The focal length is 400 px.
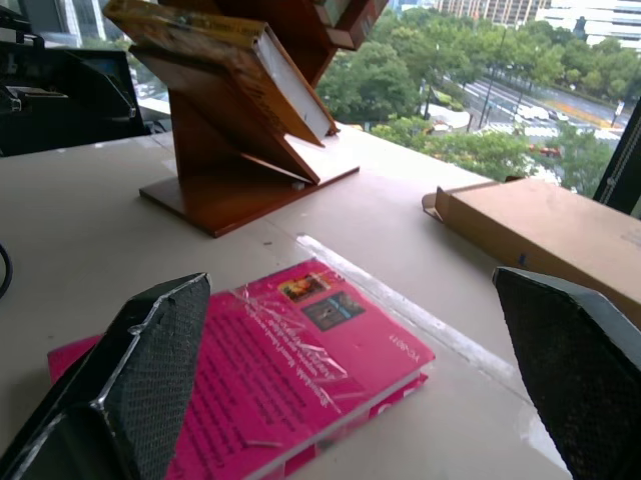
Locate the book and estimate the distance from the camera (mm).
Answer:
[216,56], 328 mm

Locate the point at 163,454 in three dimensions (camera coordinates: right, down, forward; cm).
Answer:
(-2.7, 3.9, 7.0)

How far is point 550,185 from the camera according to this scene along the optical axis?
482 mm

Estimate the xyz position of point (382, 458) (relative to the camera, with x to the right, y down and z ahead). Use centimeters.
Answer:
(3.6, 11.8, 20.9)

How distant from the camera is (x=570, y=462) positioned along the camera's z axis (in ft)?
0.23

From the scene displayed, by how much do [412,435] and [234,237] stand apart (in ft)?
0.88

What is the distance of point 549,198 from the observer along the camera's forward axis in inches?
17.55

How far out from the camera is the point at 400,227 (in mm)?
456

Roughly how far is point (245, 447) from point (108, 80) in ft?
0.79

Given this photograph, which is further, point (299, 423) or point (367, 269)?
point (367, 269)

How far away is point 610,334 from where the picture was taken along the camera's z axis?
0.06m

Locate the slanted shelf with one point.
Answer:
(250, 150)

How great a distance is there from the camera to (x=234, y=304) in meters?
0.29

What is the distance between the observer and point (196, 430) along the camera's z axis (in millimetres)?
200

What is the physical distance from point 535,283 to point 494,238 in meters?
0.35

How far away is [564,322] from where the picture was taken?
0.07 m

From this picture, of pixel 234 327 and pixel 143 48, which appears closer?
pixel 234 327

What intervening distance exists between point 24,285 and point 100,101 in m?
0.19

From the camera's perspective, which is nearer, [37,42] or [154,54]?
[37,42]
